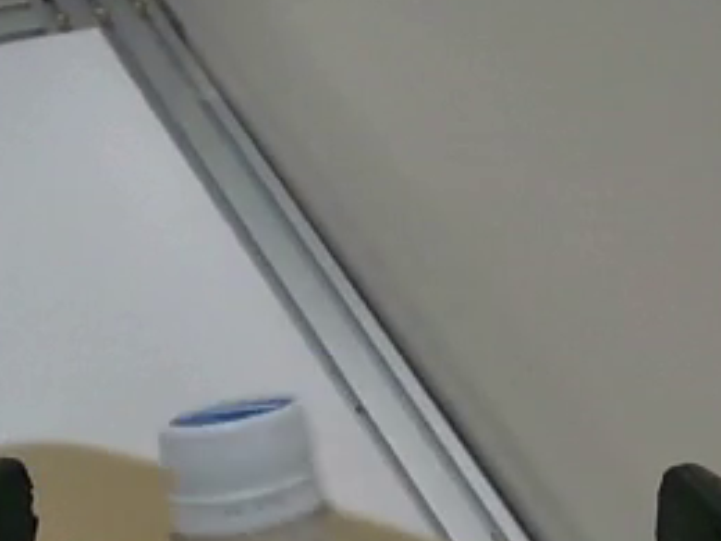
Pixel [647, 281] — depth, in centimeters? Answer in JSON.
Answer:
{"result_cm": 45.6}
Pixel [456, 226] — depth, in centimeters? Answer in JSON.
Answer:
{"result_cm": 56.9}
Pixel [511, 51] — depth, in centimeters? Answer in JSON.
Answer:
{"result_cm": 49.6}
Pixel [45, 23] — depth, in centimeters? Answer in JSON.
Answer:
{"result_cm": 77.9}
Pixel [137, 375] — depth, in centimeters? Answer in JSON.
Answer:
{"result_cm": 59.3}
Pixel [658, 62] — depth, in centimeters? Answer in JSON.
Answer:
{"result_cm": 42.3}
